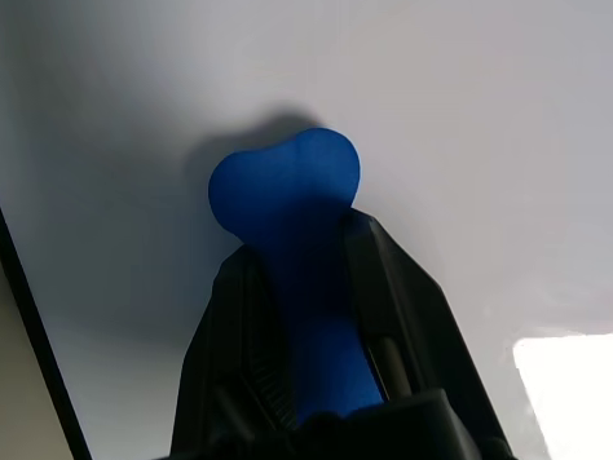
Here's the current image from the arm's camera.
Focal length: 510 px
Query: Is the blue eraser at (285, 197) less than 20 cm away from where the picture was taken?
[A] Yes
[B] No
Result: [A] Yes
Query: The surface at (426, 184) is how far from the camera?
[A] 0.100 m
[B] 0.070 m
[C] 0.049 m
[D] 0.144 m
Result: [D] 0.144 m
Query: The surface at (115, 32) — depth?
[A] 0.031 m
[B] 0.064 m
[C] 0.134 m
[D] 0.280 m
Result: [C] 0.134 m
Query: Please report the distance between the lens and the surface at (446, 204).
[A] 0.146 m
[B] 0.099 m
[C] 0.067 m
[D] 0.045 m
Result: [A] 0.146 m
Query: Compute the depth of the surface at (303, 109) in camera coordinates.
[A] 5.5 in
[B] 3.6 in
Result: [A] 5.5 in
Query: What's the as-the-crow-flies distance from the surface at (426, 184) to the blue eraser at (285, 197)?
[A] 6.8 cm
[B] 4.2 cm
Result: [B] 4.2 cm
